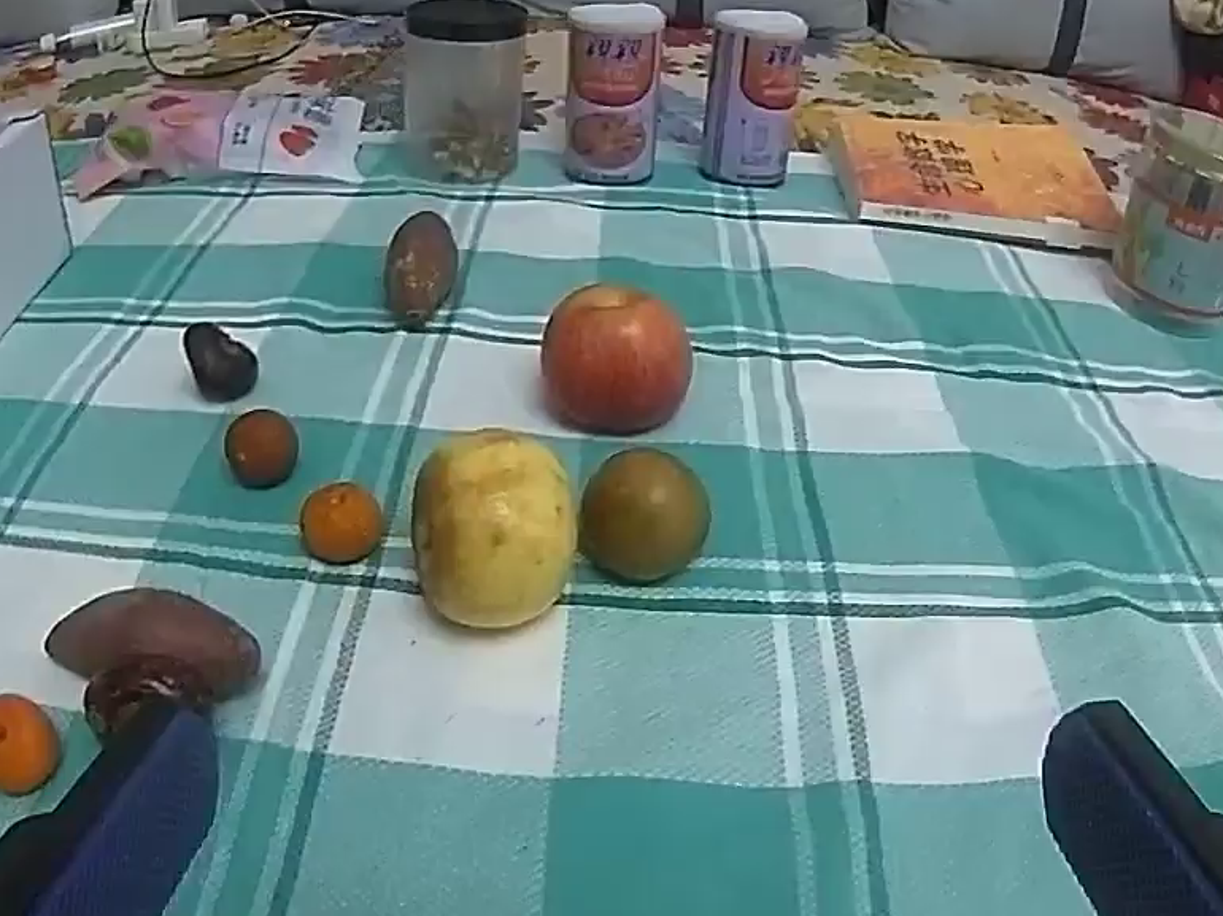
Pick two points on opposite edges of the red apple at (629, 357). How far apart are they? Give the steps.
Real size ≈ 6.6 cm
Edge pixels: (540, 357), (691, 357)
Size in pixels = 691 - 540 = 151 px
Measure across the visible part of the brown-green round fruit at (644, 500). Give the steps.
Real size ≈ 4.9 cm
Edge pixels: (644, 448), (644, 581)
Size in pixels = 581 - 448 = 133 px
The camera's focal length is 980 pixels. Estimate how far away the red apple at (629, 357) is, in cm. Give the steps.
Depth = focal length · real size / size in pixels = 980 · 6.6 / 151 = 42.8 cm
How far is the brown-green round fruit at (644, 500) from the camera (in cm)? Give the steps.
Depth = focal length · real size / size in pixels = 980 · 4.9 / 133 = 36.1 cm
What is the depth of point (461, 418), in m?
0.446
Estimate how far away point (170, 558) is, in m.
0.359
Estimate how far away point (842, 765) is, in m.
0.304
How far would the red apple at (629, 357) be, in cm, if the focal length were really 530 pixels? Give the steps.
Depth = focal length · real size / size in pixels = 530 · 6.6 / 151 = 23.2 cm
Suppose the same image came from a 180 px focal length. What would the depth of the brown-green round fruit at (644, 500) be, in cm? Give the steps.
Depth = focal length · real size / size in pixels = 180 · 4.9 / 133 = 6.6 cm
